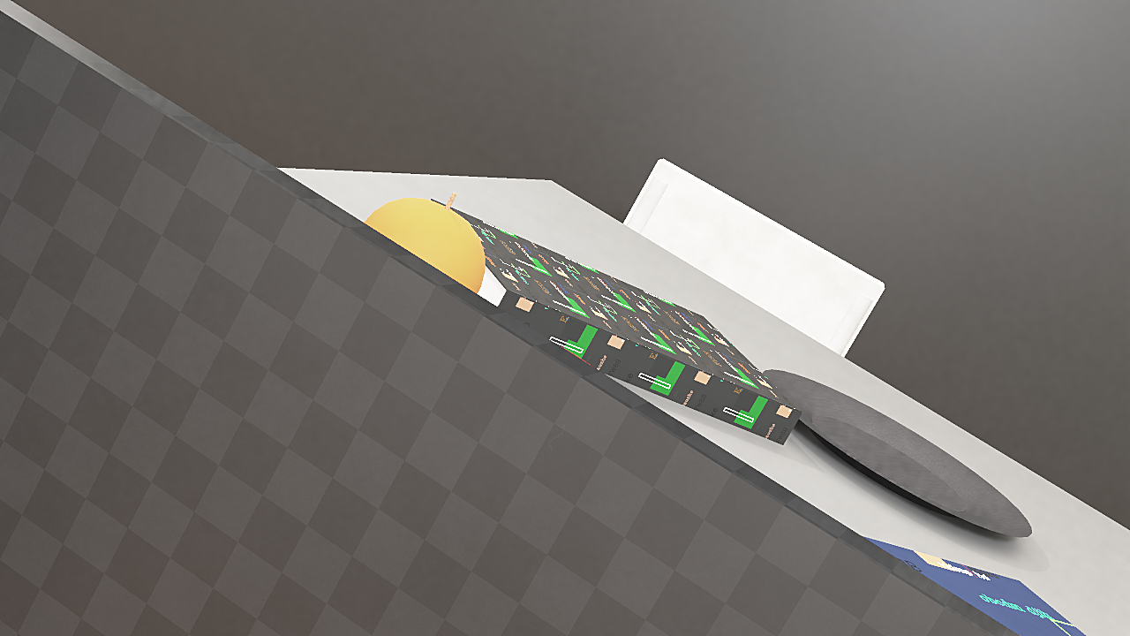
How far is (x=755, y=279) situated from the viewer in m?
3.10

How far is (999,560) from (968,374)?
9.455ft

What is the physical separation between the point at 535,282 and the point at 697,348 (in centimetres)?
13.9

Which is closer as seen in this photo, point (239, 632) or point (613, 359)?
point (239, 632)

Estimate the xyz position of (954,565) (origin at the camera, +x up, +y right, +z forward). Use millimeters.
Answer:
(-117, 184, 899)

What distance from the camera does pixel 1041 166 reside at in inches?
159.18

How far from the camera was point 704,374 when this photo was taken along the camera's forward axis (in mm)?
1247

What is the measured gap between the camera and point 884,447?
144.3 cm

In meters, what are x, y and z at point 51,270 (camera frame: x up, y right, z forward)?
(0.015, -0.162, 0.601)

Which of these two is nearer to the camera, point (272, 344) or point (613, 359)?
point (272, 344)

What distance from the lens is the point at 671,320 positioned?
4.428 feet

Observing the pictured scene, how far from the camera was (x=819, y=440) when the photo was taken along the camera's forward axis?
4.476 feet

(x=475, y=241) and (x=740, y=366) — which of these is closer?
(x=475, y=241)

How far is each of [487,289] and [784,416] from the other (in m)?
0.23

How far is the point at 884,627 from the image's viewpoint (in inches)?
20.68

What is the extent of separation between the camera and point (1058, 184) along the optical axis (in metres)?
4.04

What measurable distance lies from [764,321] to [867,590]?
1195 millimetres
